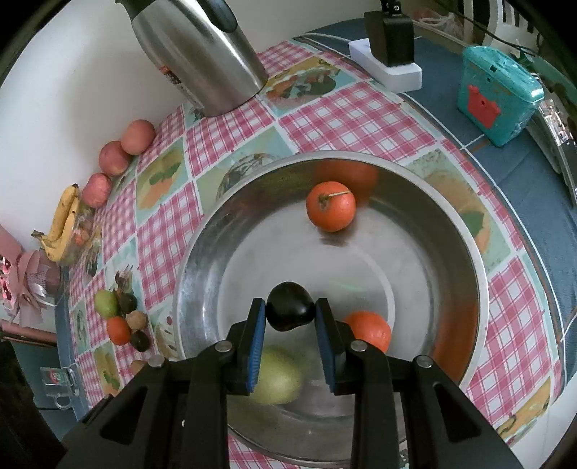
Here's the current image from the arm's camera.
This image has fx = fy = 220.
Query: Range to pixel 215,108 (inches)?
Result: 10.1
Query: What's the camera depth reading for pixel 325,126 (inches)?
Result: 7.8
Query: If you measured from the camera, would pixel 307,239 or pixel 158,337 be closer?
Result: pixel 307,239
